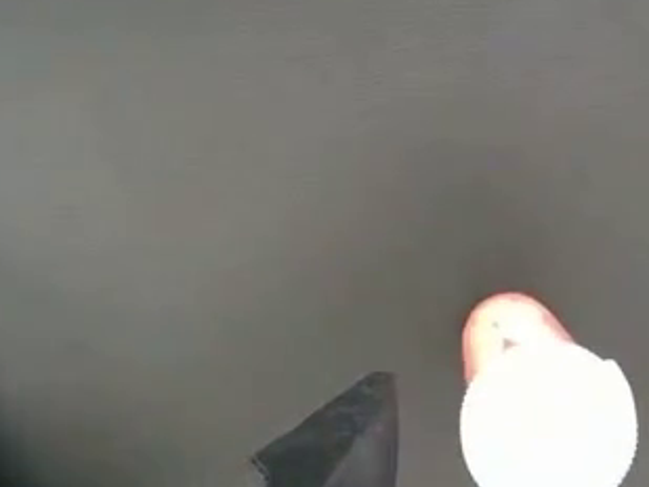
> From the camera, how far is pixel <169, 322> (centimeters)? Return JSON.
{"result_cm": 17.2}
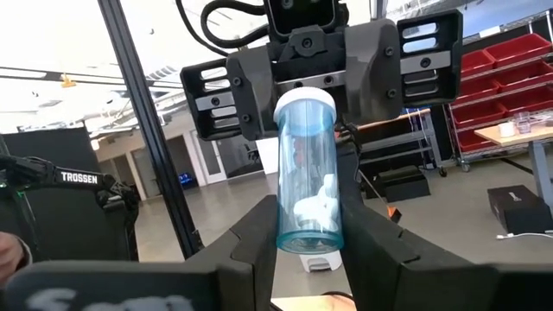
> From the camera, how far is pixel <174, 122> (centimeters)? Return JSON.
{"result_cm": 484.8}
